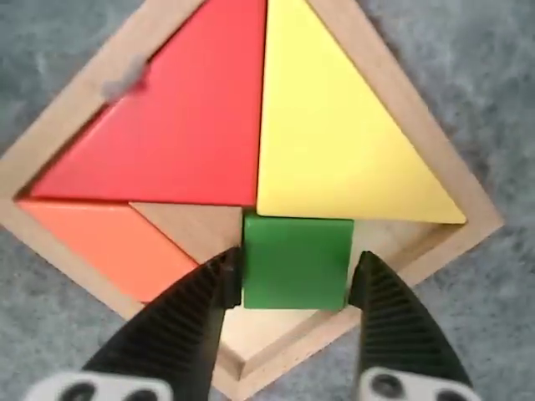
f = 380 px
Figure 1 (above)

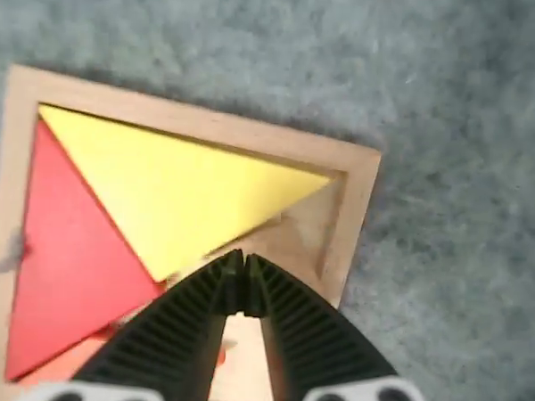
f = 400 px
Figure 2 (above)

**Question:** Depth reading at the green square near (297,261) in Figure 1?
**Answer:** 12.6 centimetres.

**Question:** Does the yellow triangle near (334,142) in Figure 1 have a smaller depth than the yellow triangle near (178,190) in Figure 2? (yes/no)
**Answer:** Yes.

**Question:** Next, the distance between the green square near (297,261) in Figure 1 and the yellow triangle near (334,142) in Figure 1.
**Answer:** 4.1 centimetres.

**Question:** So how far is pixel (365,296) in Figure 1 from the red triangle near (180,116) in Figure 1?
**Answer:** 7.3 centimetres.

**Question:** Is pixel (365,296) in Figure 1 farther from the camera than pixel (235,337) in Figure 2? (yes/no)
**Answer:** No.

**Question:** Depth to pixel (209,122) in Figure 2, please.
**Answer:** 13.4 centimetres.

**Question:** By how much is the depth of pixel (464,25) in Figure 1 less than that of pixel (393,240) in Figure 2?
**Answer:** 3.6 centimetres.

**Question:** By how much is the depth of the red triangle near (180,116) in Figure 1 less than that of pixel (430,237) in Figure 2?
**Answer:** 3.8 centimetres.

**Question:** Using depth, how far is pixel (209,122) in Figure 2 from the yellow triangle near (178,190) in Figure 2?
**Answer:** 2.5 centimetres.

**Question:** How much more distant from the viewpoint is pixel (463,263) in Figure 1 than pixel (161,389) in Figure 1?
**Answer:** 6.9 centimetres.

